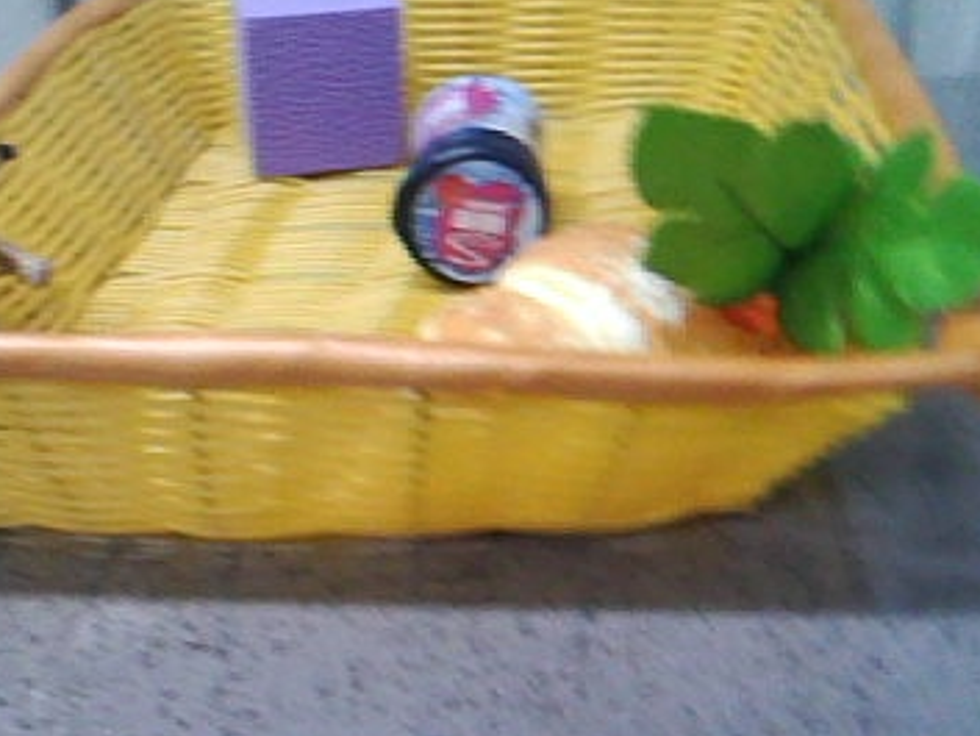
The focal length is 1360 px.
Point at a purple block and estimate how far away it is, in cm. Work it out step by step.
Position in the image: (320, 37)
Endpoints: (242, 80), (400, 67)
Apparent size = sqrt((400 - 242)^2 + (80 - 67)^2) = 159 px
Real size ≈ 6.0 cm
Depth = focal length * real size / apparent size = 1360 * 6.0 / 159 = 51.3 cm
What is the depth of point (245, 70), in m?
0.51
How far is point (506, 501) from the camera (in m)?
0.29
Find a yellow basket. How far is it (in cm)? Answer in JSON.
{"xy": [209, 376], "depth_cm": 26.1}
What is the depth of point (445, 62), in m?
0.58
